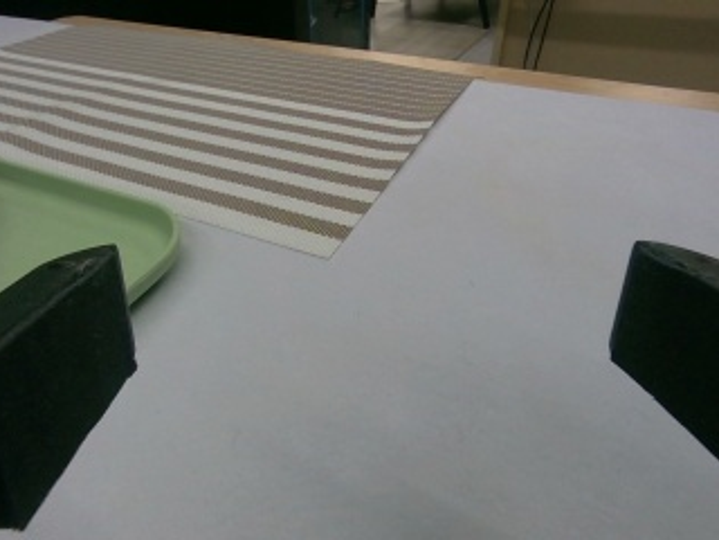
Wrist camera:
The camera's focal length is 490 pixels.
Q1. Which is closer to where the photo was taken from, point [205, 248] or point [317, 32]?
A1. point [205, 248]

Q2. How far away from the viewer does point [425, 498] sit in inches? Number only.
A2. 5.4

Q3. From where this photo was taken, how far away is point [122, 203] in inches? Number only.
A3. 9.1

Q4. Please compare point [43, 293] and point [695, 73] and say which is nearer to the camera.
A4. point [43, 293]

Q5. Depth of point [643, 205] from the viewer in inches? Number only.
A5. 9.7

